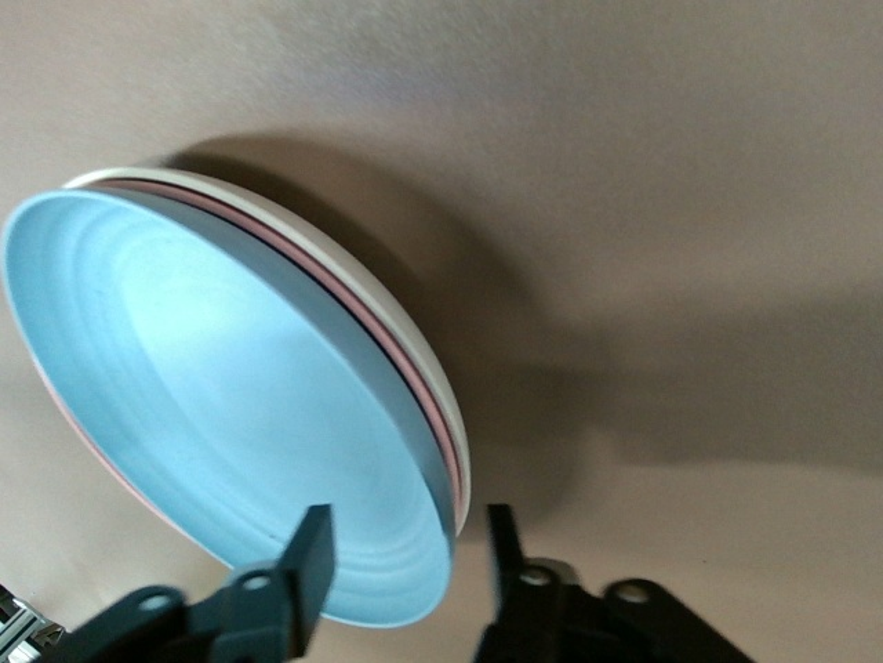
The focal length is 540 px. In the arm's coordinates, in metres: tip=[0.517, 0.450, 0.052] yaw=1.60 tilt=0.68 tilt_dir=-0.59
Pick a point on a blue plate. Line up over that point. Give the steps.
Blue plate: pixel (206, 388)
Going straight down, the gripper lands at: (468, 423)
Gap right in the image ≈ -0.117 m
Gap up in the image ≈ -0.015 m, ignoring height (the point only appears above the landing spot because of the viewpoint)
Image right, in the arm's axes = (cos(yaw), sin(yaw)) = (cos(1.60), sin(1.60)) = (-0.029, 1.000)
Image up, in the arm's axes = (-sin(yaw), cos(yaw)) = (-1.000, -0.029)
Move = gap right × image right + gap up × image up = -0.117 × (-0.029, 1.000) + (-0.015) × (-1.000, -0.029) = (0.018, -0.117) m
New position = tip + move = (0.517, 0.450) + (0.018, -0.117) = (0.535, 0.333) m
Length of the move = √(0.018² + (-0.117)²) = 0.118 m
Already lined up (within 0.02 m)? 0.118 ≥ 0.02, so no
